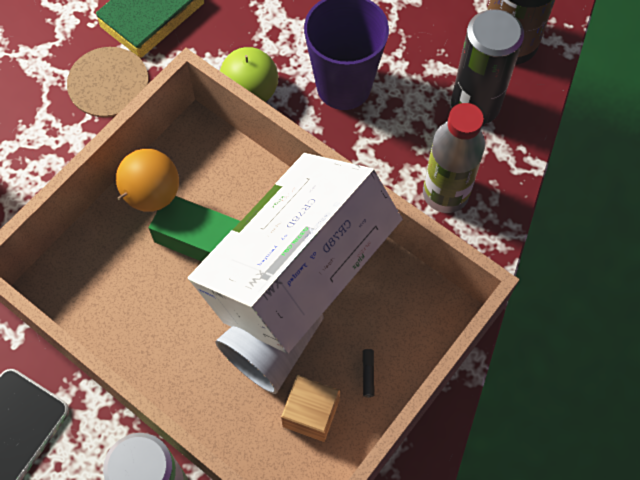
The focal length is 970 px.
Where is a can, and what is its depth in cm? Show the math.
Position in the image: (488, 61)
Endpoints: (461, 57), (511, 73)
Apparent span = √((511 − 461)² + (73 − 57)²) = 52 px
Physical span ≈ 5.1 cm
Depth = focal length × physical span ÷ apparent span = 970 × 5.1 ÷ 52 = 95.1 cm
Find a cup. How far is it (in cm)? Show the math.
Position in the image: (345, 42)
Endpoints: (309, 55), (382, 55)
Apparent span = 382 − 309 = 73 px
Physical span ≈ 7.1 cm
Depth = focal length × physical span ÷ apparent span = 970 × 7.1 ÷ 73 = 94.3 cm
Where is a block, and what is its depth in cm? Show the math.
Position in the image: (310, 408)
Endpoints: (301, 433), (319, 383)
Apparent span = √((319 − 301)² + (433 − 383)²) = 53 px
Physical span ≈ 4.9 cm
Depth = focal length × physical span ÷ apparent span = 970 × 4.9 ÷ 53 = 89.7 cm
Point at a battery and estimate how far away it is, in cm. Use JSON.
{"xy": [368, 373], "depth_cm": 90.0}
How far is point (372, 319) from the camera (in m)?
0.93
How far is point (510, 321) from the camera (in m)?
1.86
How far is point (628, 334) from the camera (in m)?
1.85
